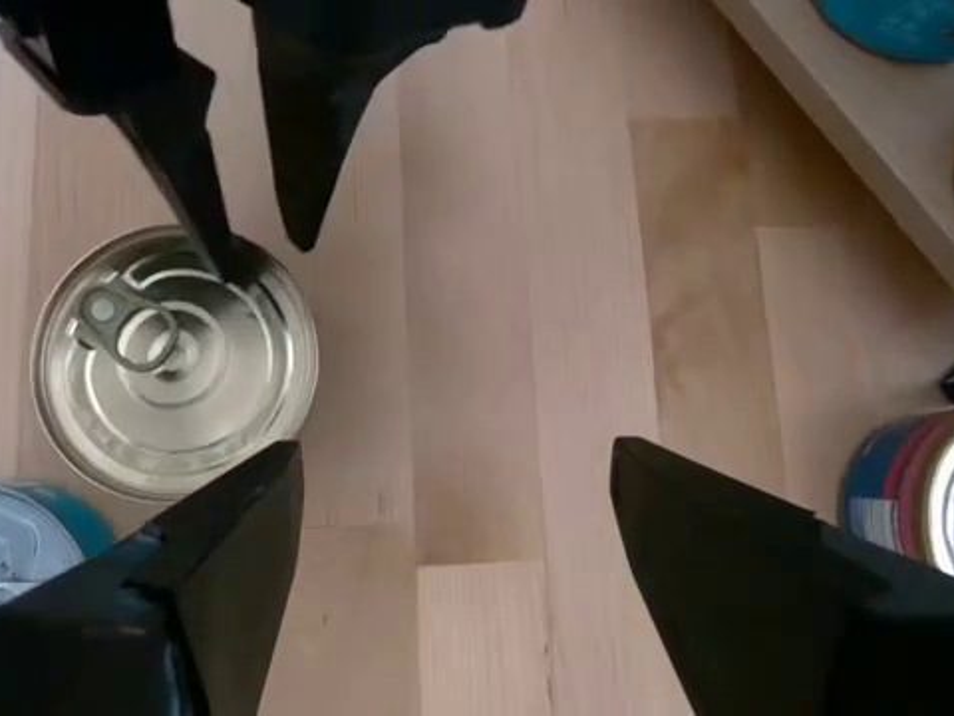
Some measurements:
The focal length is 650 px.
Project the fingertip-to-blue-labelled tin at pixel <913, 30> vector onto the approach axis: how long is it? Roughly is fine. Looks like 5in.
The red-labelled albacore tuna tin at pixel <931, 506>: offset from the fingertips, in the hand frame? Roughly is fine. It's 6in right, 2in down and 3in forward.
What side-to-side motion aligns the claw with the blue-labelled tin at pixel <913, 30>? Roughly is fine. About 6in right, I think.
Need the vertical delta between the gripper's pointing axis and the blue-labelled tin at pixel <913, 30> in tool coordinates. Roughly is fine. Go 3in up.
